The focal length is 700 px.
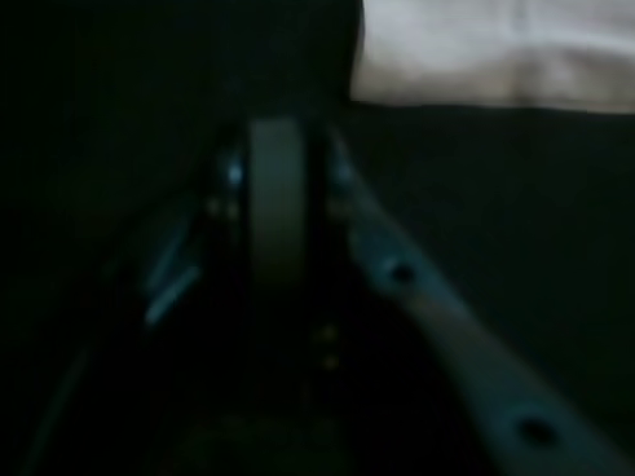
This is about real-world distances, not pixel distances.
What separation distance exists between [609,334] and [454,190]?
0.188 feet

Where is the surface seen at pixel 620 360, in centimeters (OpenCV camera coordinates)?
(8.1, 3.3, 19.8)

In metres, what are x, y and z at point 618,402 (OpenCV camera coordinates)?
(0.080, 0.044, 0.196)

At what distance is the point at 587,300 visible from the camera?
0.202 meters

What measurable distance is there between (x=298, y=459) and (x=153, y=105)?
115mm

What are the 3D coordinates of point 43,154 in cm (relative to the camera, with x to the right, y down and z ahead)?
(-8.7, -2.7, 21.7)

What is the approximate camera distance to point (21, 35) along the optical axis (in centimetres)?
22.6

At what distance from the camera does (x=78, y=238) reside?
0.211m

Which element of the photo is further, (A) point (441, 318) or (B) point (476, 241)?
(B) point (476, 241)

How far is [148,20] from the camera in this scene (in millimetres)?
225

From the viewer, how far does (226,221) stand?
0.318 ft

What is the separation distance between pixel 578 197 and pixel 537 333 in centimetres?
4.1

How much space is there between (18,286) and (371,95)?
122 millimetres

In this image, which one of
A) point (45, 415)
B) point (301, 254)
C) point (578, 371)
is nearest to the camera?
point (45, 415)

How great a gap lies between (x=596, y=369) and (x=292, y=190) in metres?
0.131

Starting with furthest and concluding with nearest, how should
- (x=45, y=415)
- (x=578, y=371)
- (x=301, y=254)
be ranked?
(x=578, y=371), (x=301, y=254), (x=45, y=415)

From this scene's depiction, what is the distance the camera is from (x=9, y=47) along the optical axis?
225mm

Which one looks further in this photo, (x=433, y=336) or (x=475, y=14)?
(x=475, y=14)

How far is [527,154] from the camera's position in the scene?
0.691 ft

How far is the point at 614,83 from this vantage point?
0.214 m

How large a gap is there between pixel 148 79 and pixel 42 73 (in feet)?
0.119

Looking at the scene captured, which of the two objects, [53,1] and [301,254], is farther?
[53,1]

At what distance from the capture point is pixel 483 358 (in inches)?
2.87
